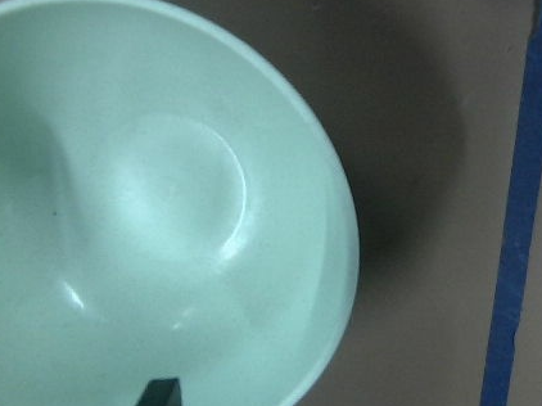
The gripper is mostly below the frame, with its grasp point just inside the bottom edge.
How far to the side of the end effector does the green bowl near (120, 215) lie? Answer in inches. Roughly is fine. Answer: 3 inches left.
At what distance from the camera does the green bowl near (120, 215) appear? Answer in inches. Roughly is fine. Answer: 8 inches.
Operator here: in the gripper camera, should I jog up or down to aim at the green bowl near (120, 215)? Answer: Up.
